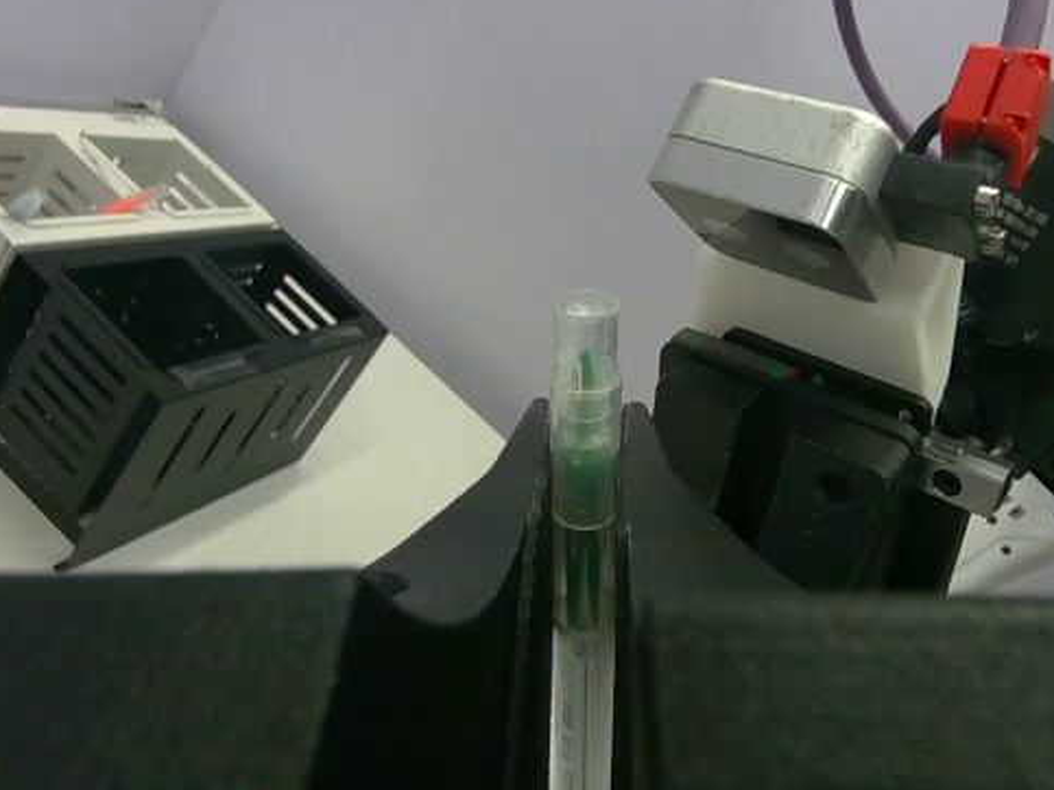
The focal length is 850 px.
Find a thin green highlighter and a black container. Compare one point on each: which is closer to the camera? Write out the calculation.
Thin green highlighter: at (588, 417), depth ≈ 12.0 cm
Black container: at (147, 376), depth ≈ 39.5 cm
Comparison: 12.0 < 39.5
Answer: thin green highlighter
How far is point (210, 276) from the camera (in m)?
0.484
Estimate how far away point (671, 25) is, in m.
0.745
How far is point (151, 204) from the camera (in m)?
0.496
